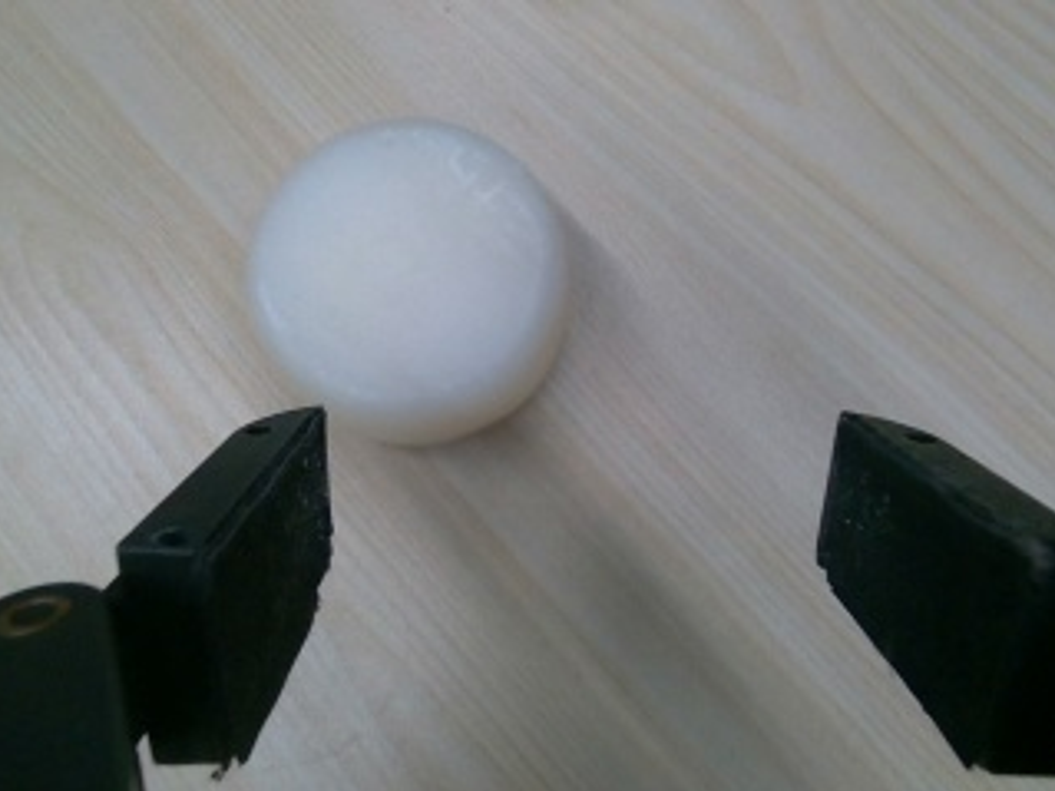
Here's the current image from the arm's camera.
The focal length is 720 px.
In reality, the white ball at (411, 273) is 0.061m wide.
